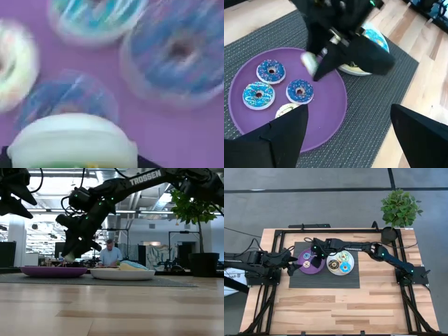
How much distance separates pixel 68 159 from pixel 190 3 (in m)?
0.103

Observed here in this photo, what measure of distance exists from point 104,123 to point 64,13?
0.087 metres

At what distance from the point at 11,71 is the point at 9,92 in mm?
11

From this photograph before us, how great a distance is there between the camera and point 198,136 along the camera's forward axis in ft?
0.488

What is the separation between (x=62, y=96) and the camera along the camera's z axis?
0.149 meters

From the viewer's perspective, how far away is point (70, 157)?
0.078 meters

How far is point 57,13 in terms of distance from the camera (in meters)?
0.158

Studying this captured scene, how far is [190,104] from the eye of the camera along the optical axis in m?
0.153

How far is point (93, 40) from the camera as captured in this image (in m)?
0.156

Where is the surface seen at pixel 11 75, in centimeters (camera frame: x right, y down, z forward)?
(-5.1, -0.4, 15.3)

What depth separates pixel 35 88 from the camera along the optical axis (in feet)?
0.502

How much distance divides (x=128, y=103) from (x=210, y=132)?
3.7 centimetres

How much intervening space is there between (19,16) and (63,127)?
10.6cm

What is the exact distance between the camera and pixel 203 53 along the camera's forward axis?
148 millimetres

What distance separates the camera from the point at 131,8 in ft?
0.503

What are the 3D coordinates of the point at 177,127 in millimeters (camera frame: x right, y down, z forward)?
(28, 20, 152)

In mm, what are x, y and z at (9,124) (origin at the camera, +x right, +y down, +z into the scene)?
(-54, 22, 158)

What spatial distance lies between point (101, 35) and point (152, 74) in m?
0.030
